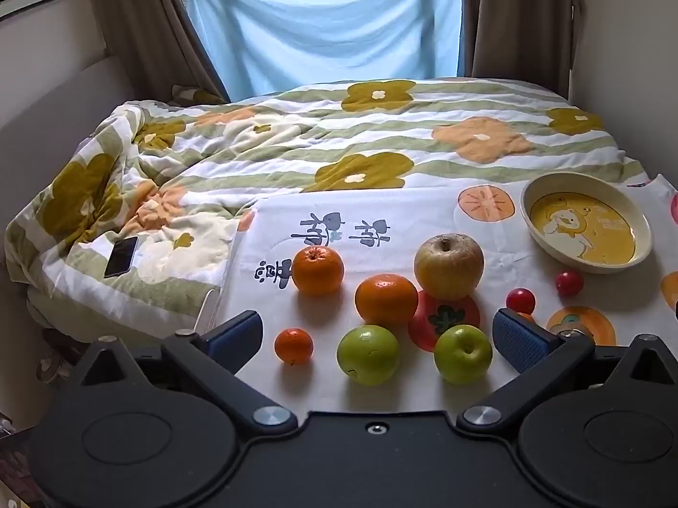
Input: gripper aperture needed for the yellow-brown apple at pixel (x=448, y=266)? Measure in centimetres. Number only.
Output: 7.1
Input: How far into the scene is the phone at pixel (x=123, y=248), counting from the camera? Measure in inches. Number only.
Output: 29.6
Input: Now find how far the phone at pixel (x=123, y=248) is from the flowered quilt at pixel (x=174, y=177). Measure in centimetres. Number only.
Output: 32.6
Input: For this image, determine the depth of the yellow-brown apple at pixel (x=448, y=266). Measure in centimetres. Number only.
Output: 34.4
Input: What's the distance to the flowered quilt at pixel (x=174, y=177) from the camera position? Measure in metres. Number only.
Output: 0.997
